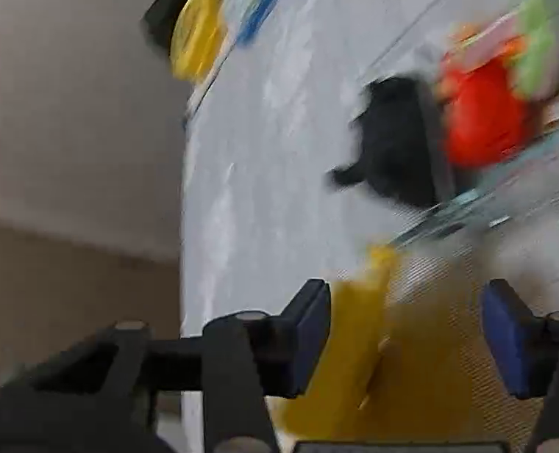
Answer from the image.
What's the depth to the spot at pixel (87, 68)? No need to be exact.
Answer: 169 centimeters
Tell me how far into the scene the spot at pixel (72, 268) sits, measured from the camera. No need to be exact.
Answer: 234 centimeters
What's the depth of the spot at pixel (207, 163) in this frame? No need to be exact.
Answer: 87 centimeters
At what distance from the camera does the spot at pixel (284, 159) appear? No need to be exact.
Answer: 61 centimeters
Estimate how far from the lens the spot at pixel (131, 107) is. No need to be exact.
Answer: 184 centimeters
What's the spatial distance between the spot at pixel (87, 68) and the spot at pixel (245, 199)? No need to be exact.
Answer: 126 centimeters
